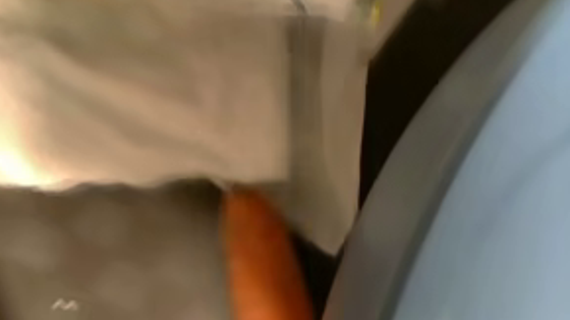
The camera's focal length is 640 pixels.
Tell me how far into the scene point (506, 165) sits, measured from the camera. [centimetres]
10.8 cm

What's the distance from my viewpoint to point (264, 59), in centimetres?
14.9 cm

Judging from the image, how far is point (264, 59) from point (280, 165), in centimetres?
2.5 cm

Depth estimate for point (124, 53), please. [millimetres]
148 mm

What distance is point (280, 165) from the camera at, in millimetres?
156 mm

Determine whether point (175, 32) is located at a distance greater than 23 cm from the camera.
no

